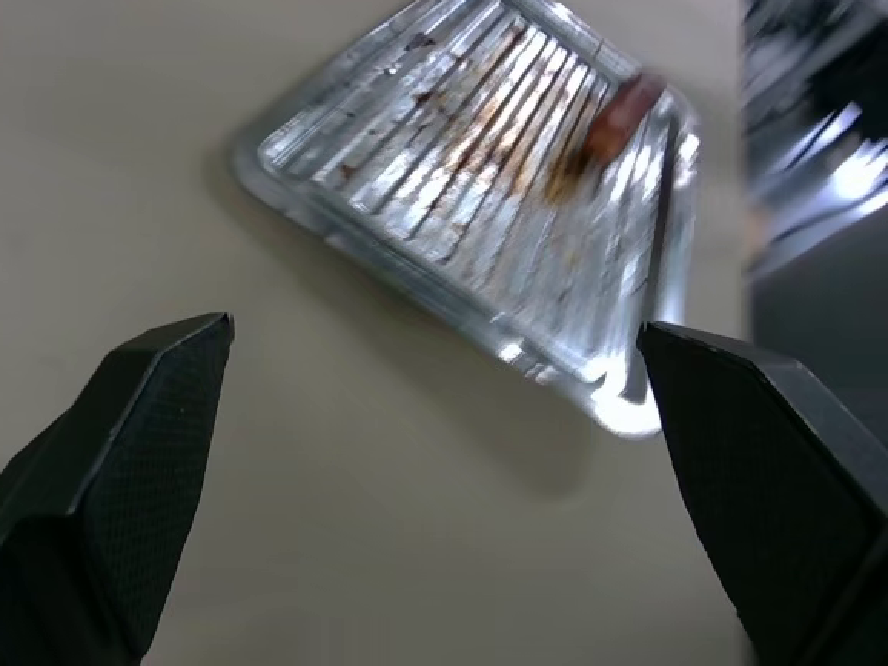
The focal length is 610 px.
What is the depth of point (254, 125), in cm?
18.4
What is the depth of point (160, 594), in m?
0.071
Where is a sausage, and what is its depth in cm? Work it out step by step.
Pixel: (609, 134)
Edges: (604, 107), (636, 128)
Size in pixels = sqrt((636 - 604)^2 + (128 - 107)^2) = 38 px
Actual size: about 1.8 cm
Depth = focal length * actual size / size in pixels = 610 * 1.8 / 38 = 28.9 cm
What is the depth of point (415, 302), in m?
0.176
